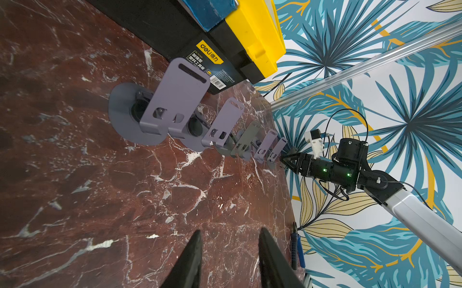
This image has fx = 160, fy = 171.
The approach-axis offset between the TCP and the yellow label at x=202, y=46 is 24.0 centimeters.
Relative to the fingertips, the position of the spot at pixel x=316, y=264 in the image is lower.
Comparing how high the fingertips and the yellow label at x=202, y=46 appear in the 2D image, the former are lower.
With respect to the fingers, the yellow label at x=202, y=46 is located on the left.
